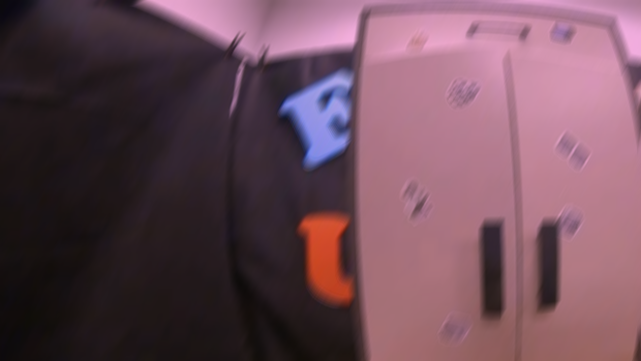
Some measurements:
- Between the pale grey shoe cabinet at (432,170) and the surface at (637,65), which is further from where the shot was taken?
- The surface at (637,65)
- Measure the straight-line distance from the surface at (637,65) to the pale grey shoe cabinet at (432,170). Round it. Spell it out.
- One hundred eleven centimetres
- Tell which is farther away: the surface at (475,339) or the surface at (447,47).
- The surface at (447,47)
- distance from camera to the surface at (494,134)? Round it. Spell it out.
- Forty centimetres
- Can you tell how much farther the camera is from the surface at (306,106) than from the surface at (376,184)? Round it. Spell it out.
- Sixty-four centimetres
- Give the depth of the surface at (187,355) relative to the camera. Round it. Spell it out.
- Seventy-eight centimetres
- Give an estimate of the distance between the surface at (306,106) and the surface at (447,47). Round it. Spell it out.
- Sixty-five centimetres
